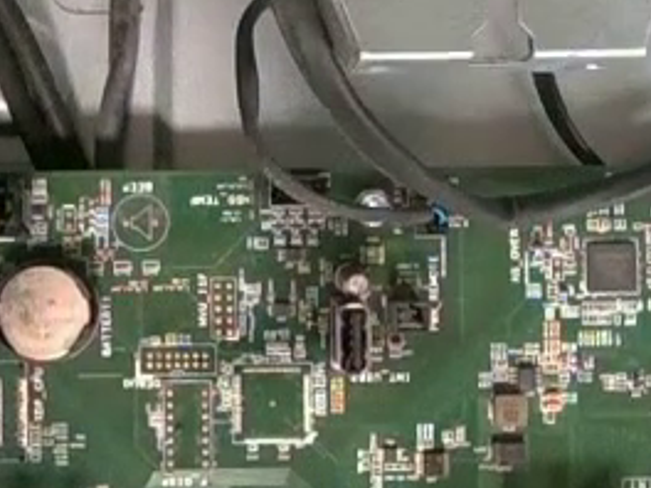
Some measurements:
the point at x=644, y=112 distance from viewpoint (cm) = 23
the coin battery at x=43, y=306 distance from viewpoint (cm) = 20
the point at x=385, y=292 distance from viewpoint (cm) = 21
